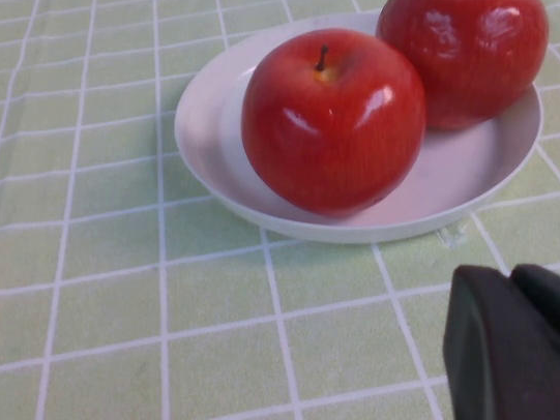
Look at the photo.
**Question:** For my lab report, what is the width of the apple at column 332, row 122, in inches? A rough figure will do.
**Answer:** 3 in

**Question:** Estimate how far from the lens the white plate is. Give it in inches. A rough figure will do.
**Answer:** 12 in

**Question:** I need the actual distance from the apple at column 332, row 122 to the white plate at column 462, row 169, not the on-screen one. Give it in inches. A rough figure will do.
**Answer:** 4 in

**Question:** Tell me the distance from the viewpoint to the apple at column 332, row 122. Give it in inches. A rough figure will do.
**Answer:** 10 in

